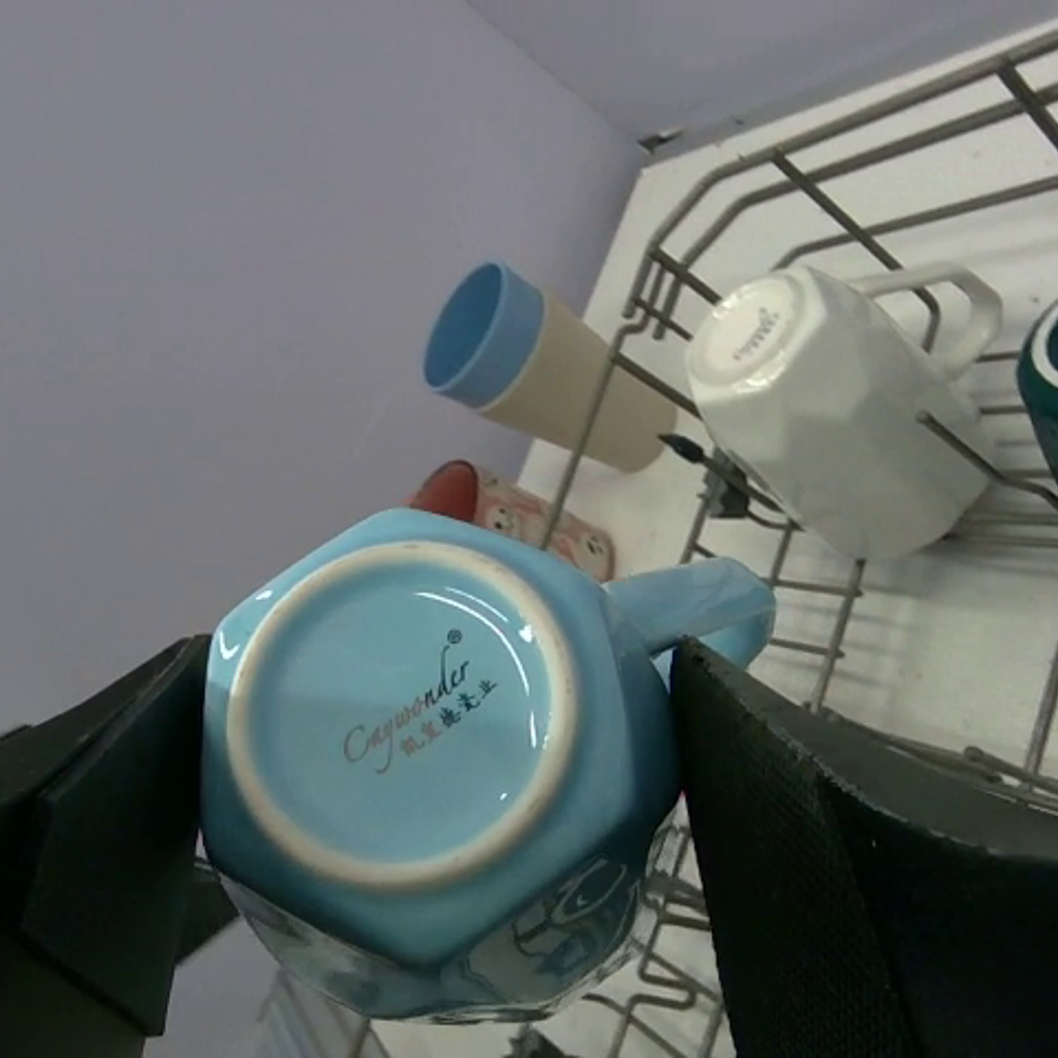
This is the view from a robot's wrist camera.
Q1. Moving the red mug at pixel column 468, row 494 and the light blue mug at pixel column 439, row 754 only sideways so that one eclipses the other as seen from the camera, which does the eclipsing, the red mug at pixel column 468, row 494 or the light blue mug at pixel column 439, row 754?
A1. The light blue mug

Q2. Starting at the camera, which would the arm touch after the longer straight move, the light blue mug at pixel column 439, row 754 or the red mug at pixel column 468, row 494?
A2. The red mug

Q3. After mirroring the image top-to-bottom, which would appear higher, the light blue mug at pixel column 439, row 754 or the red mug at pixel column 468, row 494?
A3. The light blue mug

